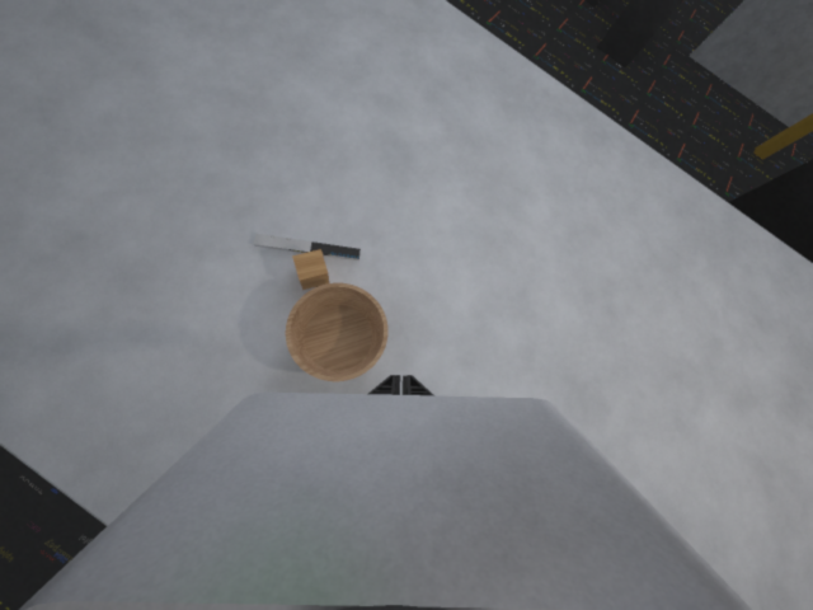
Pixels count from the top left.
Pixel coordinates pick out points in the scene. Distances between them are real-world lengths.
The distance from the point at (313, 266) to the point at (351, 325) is 0.058 m.
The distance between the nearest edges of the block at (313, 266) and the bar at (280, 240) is 0.005 m.
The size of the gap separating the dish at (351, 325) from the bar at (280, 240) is 0.040 m.
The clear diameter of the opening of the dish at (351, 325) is 0.069 m.
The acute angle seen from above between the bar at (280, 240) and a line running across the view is 4°.
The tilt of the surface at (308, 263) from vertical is 90°.
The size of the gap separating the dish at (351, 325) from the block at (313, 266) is 0.012 m.
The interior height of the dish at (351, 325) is 0.029 m.
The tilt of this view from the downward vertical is 20°.
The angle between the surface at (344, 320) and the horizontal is 0°.
